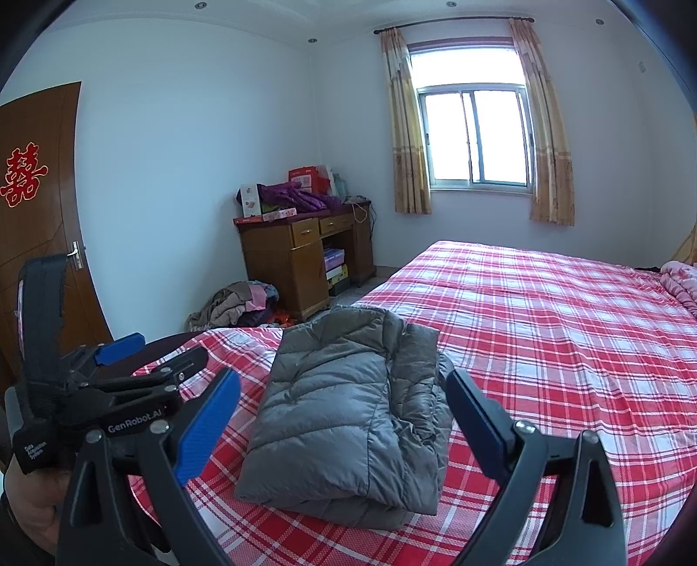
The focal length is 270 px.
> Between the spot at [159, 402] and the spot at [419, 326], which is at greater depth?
spot at [419, 326]
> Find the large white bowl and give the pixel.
No large white bowl in view.
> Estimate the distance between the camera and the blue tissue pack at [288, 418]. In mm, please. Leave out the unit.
No blue tissue pack visible.
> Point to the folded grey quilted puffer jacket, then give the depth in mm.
[348, 418], 268 millimetres
